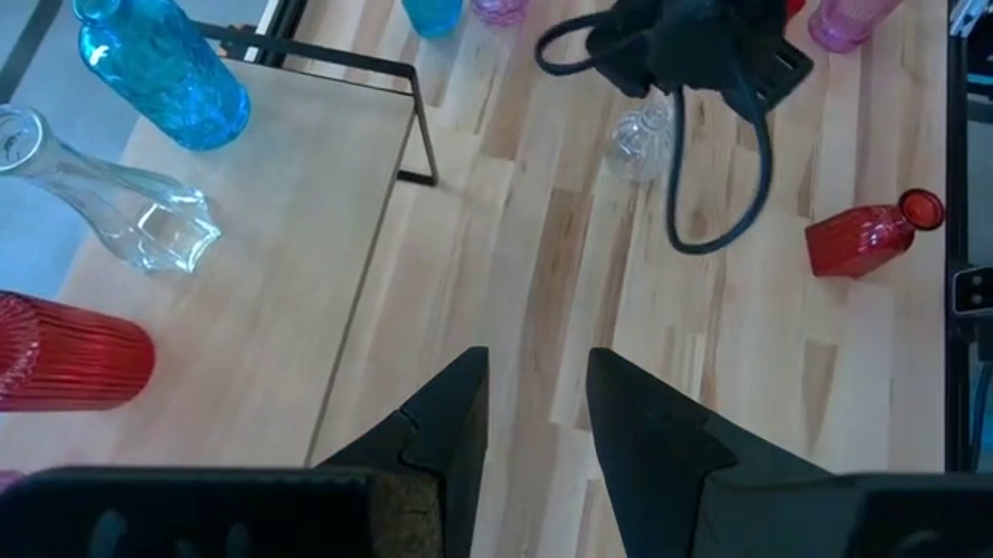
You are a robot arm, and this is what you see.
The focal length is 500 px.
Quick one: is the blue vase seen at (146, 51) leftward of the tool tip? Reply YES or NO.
YES.
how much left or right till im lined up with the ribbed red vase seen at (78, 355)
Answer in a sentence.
Lining my fingers up with the ribbed red vase seen at (78, 355) takes a sideways move of 23.6 cm left.
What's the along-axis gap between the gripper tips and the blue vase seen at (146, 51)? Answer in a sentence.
Depth-wise, along the approach, the blue vase seen at (146, 51) lies in front of the fingers by 21.3 cm.
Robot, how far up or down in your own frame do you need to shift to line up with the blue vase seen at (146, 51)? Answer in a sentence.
In the eye-in-hand camera, the up/down gap between the gripper's aim and the blue vase seen at (146, 51) is 8.3 cm up.
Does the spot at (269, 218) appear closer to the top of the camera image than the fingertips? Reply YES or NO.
YES.
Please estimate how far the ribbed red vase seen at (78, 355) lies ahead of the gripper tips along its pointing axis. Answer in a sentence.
The remaining forward travel before the fingers are even with the ribbed red vase seen at (78, 355) is 13.9 cm.
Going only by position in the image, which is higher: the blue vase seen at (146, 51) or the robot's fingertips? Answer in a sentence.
In the image, the blue vase seen at (146, 51) appears higher than the robot's fingertips.
